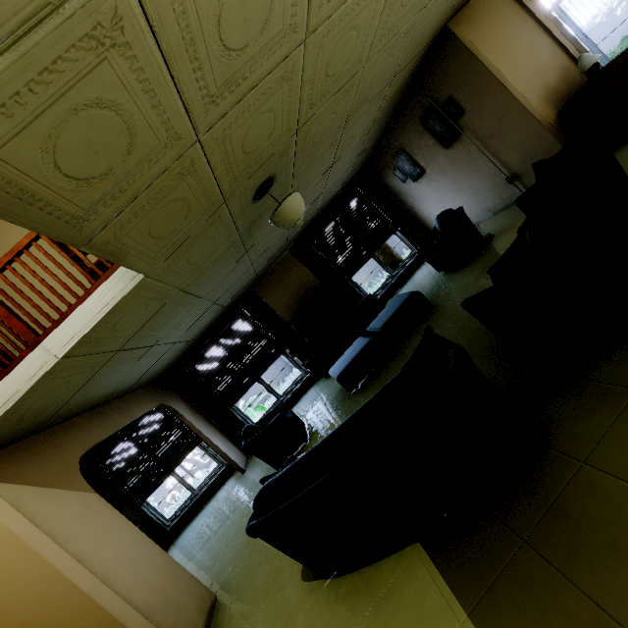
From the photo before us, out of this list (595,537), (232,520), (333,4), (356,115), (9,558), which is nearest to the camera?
(595,537)

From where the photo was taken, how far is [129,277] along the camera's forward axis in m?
2.79

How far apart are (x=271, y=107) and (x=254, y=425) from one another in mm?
4594

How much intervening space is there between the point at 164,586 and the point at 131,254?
339 cm

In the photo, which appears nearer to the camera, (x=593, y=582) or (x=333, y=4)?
(x=593, y=582)

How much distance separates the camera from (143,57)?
1321mm

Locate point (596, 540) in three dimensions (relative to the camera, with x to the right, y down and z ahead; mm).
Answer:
(1211, 971, 1348)

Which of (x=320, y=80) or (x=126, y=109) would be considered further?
(x=320, y=80)

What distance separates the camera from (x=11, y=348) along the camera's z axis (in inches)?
173

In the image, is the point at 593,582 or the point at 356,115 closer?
the point at 593,582

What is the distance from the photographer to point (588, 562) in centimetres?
131

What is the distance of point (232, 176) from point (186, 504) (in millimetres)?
7705

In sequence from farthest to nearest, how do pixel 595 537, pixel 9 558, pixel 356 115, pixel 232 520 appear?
pixel 232 520 > pixel 356 115 > pixel 9 558 > pixel 595 537

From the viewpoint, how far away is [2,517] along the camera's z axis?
2623mm

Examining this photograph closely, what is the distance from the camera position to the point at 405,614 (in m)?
1.76

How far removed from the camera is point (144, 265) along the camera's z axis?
2.67 meters

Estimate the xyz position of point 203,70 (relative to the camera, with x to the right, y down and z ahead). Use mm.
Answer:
(-570, -1258, 1620)

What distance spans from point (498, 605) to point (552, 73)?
20.3ft

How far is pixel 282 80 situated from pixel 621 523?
123 inches

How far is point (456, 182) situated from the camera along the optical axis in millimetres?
6352

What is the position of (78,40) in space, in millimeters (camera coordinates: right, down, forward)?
(-819, -953, 1095)

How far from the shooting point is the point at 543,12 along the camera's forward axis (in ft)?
14.7

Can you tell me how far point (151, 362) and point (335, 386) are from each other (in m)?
3.39
